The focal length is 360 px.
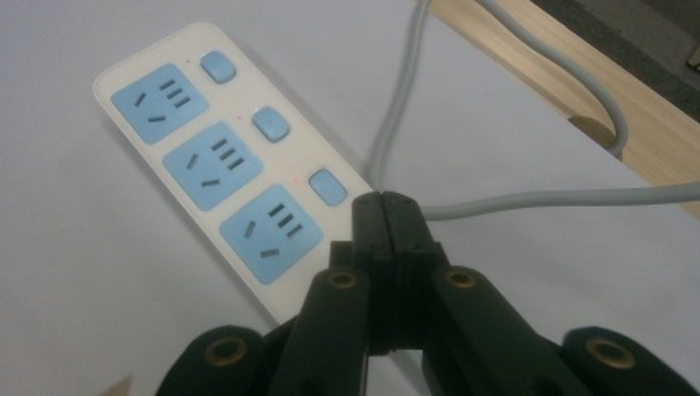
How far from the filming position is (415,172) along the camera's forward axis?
0.211 m

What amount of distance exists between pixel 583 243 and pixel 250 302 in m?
0.192

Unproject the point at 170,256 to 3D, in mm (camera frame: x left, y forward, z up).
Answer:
(89, 179, -29)

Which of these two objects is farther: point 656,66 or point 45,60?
point 656,66

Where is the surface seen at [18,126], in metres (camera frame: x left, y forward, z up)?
(0.176, 0.190, 0.038)

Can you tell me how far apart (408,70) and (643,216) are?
0.567ft

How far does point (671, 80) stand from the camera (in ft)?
4.156

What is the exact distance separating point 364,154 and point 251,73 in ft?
0.245

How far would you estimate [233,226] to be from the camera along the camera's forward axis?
15.8 centimetres

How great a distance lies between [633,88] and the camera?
29.1 cm

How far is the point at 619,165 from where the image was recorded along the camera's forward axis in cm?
23.3

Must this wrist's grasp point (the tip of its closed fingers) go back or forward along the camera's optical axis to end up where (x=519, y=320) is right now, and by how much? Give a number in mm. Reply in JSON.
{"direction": "back", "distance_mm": 52}

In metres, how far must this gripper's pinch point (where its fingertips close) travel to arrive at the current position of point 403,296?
0.034

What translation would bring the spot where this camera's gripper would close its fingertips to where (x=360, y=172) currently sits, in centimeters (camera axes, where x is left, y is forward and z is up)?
(0.2, 9.4, 2.1)

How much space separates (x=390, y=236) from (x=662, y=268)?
217 mm

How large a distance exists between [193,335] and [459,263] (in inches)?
5.51

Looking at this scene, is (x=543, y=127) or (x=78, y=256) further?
(x=543, y=127)

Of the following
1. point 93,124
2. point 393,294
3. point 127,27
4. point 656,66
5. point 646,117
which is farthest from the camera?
point 656,66

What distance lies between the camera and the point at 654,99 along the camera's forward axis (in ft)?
0.958

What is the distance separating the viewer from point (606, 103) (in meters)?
0.253

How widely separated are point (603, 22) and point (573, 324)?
156.7 cm

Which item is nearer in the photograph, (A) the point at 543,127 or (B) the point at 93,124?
(B) the point at 93,124

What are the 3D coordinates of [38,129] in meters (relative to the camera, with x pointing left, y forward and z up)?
(0.166, 0.191, 0.037)

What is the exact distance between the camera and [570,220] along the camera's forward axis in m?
0.214

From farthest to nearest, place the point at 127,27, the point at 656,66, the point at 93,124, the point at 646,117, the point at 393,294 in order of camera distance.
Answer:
the point at 656,66 → the point at 646,117 → the point at 127,27 → the point at 93,124 → the point at 393,294

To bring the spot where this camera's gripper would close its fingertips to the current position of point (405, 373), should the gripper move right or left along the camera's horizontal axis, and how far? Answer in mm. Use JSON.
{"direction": "right", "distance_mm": 19}

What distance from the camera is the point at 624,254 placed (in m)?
0.211
